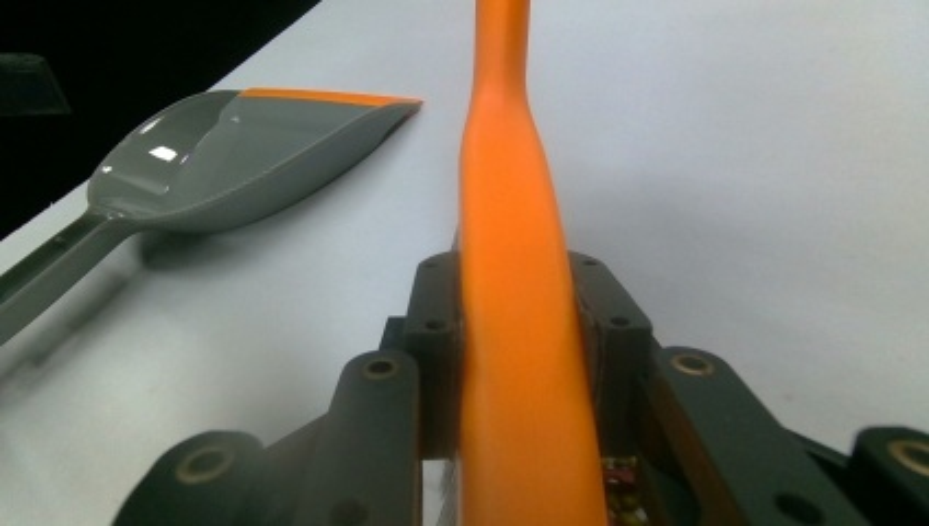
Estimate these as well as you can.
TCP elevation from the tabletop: 4.7 cm
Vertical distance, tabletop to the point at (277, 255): 0.0 cm
